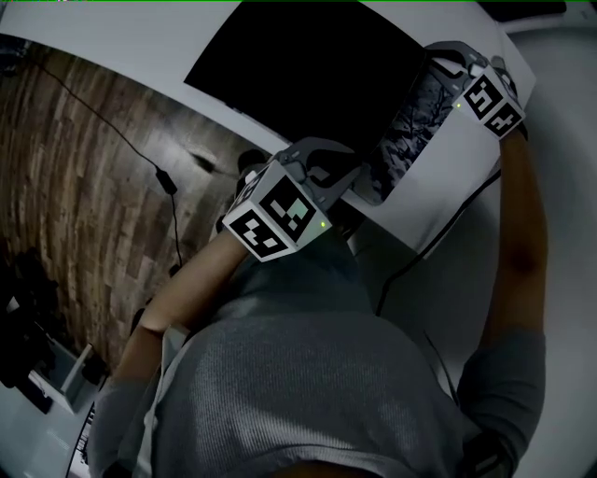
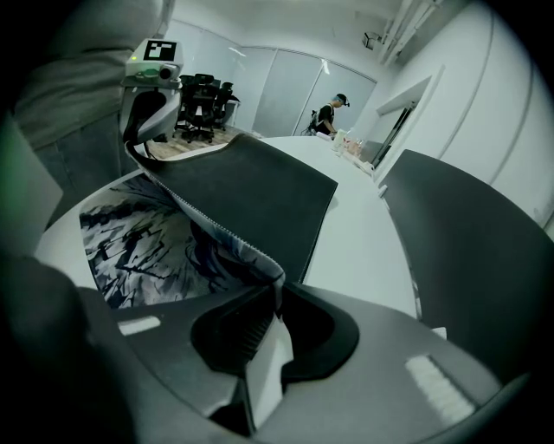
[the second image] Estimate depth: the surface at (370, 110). 1.93 m
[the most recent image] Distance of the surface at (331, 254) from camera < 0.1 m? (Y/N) N
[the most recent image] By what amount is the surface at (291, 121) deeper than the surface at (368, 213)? 2.46 m
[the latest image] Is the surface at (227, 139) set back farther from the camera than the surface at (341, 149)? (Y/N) Y
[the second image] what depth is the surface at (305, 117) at 2.61 m
